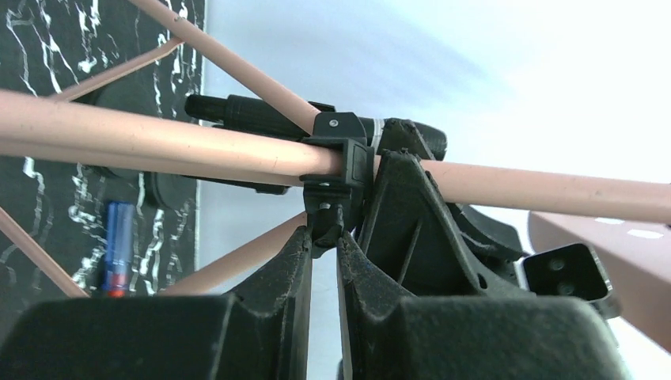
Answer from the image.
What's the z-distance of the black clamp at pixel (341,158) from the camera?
Looks like 13.4 centimetres.
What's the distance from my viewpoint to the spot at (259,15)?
Estimated at 58.0 centimetres.
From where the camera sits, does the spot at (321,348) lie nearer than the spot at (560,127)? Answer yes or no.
No
